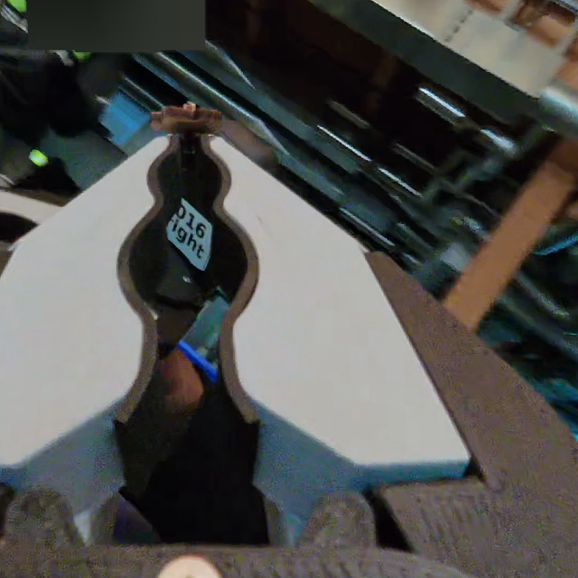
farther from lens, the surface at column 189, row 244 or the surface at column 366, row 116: the surface at column 366, row 116
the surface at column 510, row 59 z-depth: 281.3 centimetres
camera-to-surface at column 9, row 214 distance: 25.2 centimetres
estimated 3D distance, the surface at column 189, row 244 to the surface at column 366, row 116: 491.6 centimetres
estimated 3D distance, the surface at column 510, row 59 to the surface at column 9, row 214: 300.4 centimetres
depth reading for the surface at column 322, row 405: 7.5 centimetres
